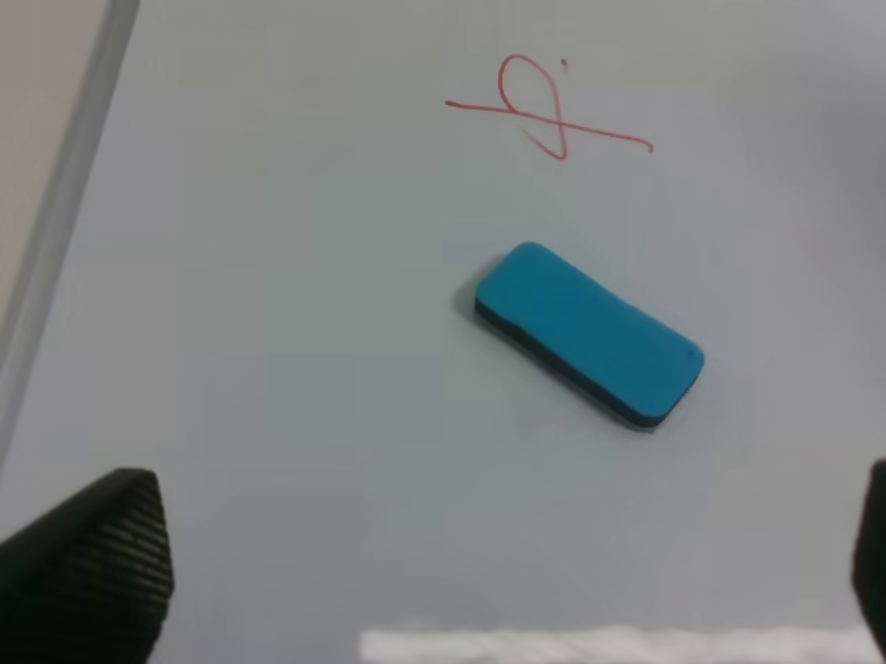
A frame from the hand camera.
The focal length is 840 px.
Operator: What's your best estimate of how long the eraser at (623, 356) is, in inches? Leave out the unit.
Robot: 4.2
